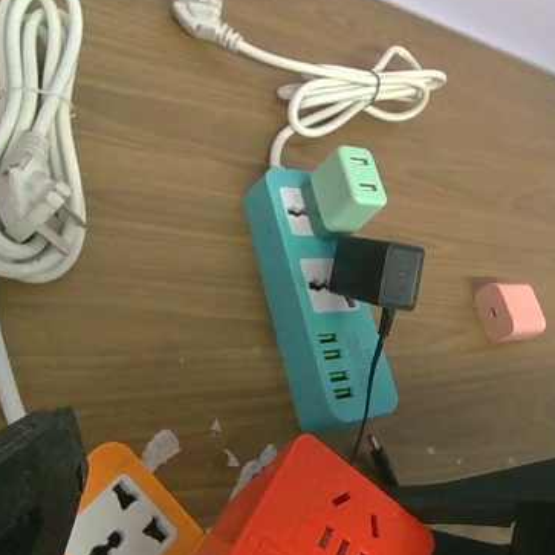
**Question:** How far laterally do the gripper fingers have to travel to be aligned with the teal power strip, in millimeters? Answer in JSON. Positive means right.
**Answer:** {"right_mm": -14}

**Question:** Camera view: the plug at pixel (x=29, y=197) left or right of the gripper? Answer in JSON.
**Answer:** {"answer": "left"}

**Question:** Euclidean distance, fingertips → the green adapter, in millimeters? Answer in JSON.
**Answer:** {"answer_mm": 251}

**Question:** What forward distance along the gripper's axis separates the fingertips from the teal power strip, in millimeters? Answer in JSON.
**Answer:** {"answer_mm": 206}

